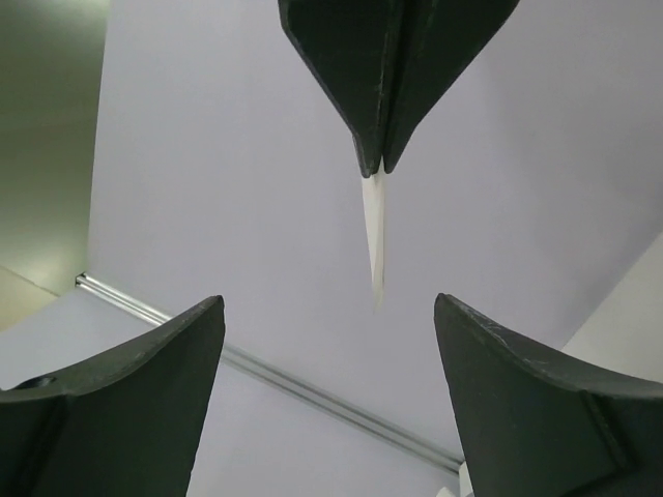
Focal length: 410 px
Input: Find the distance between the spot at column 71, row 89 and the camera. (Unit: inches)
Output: The depth is 43.4 in.
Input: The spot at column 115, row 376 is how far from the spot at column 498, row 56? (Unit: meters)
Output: I'd say 0.619 m.
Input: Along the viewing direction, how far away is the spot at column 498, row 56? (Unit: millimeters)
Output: Roughly 552 mm from the viewpoint.
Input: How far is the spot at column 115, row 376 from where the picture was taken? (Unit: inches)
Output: I'd say 3.0 in.
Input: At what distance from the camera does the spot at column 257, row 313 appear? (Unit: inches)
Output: It's about 32.9 in away.
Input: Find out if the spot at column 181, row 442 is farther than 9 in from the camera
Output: nope
